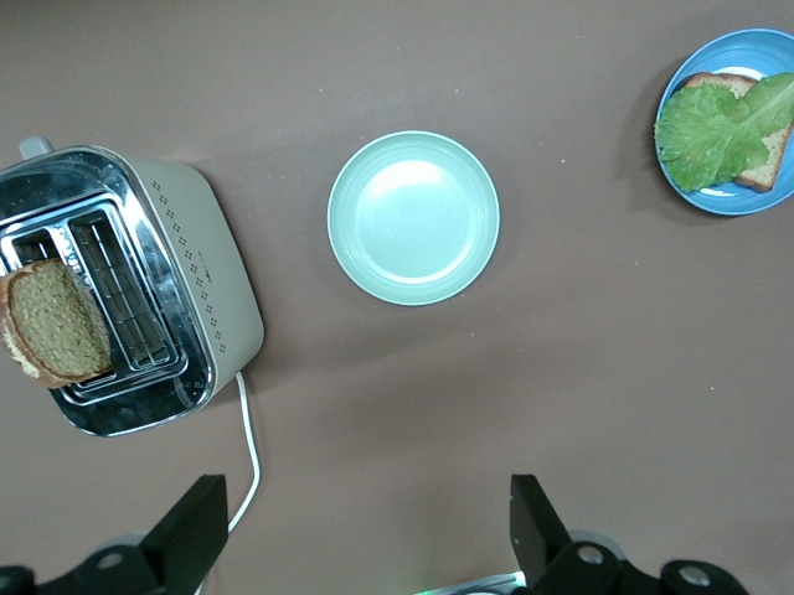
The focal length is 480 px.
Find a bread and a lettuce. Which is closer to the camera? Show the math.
Bread: at (53, 331), depth ≈ 39.8 cm
Lettuce: at (710, 130), depth ≈ 51.6 cm
Compare the depths: 39.8 < 51.6
Closer: bread
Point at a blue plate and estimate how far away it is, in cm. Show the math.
Location: (412, 205)
Opposite edges: (413, 132), (413, 305)
Apparent span = 305 − 132 = 173 px
True span ≈ 20.0 cm
Depth = focal length × true span ÷ apparent span = 480 × 20.0 ÷ 173 = 55.5 cm
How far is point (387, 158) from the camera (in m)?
0.56
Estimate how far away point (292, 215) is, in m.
0.58
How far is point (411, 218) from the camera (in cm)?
57.4
